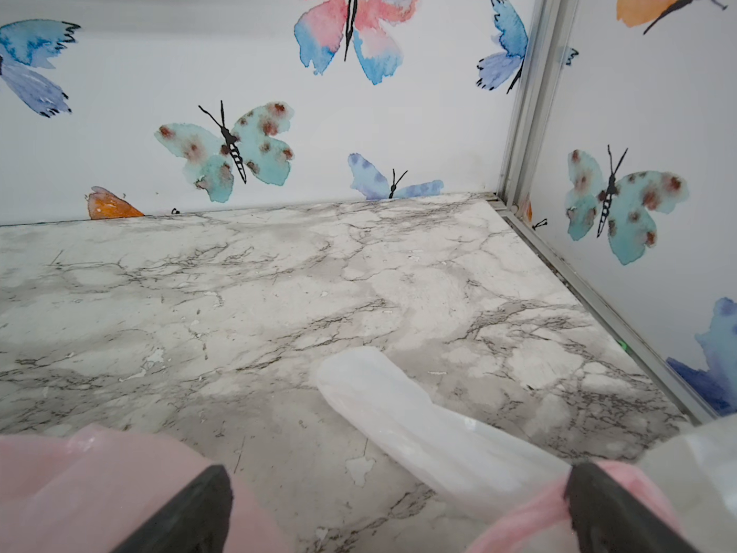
Operator: Work out how much farther the point at x=235, y=102 lies from the camera than the point at x=396, y=304 does.
Robot: about 10.9 cm
Operator: Depth of the point at x=448, y=34 minus depth of the point at x=264, y=370?
Robot: about 16.1 cm
Operator: Depth reading at the point at x=27, y=105?
Robot: about 38.6 cm
Operator: The point at x=354, y=469 or the point at x=715, y=138, which one's closer?
Robot: the point at x=354, y=469
Operator: What distance is there between the point at x=448, y=34 and the point at x=396, y=304?
Robot: about 31.1 cm
